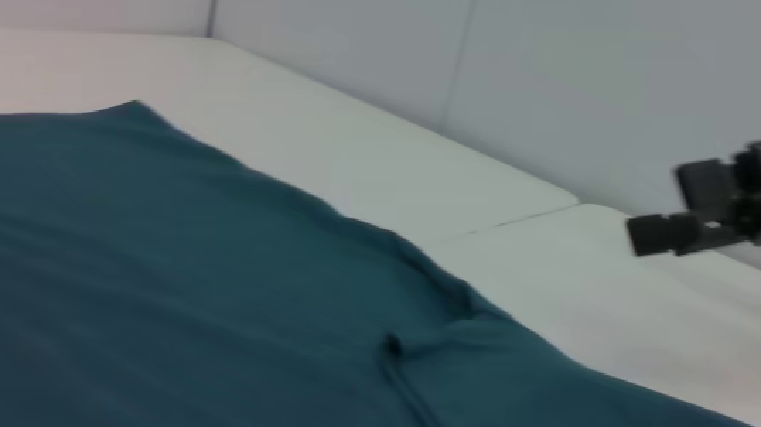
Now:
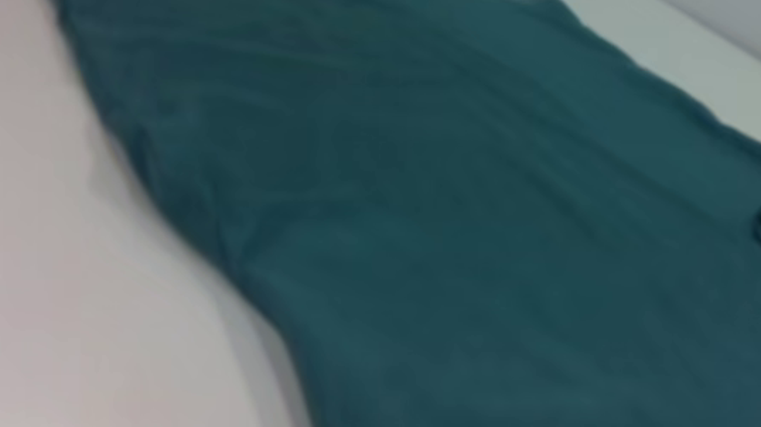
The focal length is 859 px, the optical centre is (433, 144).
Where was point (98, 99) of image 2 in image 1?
out of view
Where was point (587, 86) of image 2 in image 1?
[174, 219]
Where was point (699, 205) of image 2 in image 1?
[313, 355]
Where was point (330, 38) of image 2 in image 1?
out of view
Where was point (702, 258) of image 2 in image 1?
out of view
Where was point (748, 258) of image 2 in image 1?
[375, 416]
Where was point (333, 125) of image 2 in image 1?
out of view
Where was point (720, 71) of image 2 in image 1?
[344, 137]
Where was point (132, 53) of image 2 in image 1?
out of view
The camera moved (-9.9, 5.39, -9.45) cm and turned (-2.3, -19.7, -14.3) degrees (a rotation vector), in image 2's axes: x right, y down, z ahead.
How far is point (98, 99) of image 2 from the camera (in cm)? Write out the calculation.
Match in image 1: out of view, so can't triangulate
Depth ≈ 38.7 cm
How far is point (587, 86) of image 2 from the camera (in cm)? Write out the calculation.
Match in image 1: (174, 219)
Lens distortion: small
Without the rotation = (174, 219) rotated by (2.3, 19.7, 14.3) degrees = (468, 155)
Disparity in x = 468 − 587 = -119 px
Pixels from centre = 468 − 433 = 35 px
Depth = (focal length × move right − pixels from centre × move ahead) / disparity = (859 × (-9.9) − 35 × (-9.45)) / (-119) = (-8504.1 − (-330.75)) / (-119) = -8173.35 / (-119) = 68.7 cm
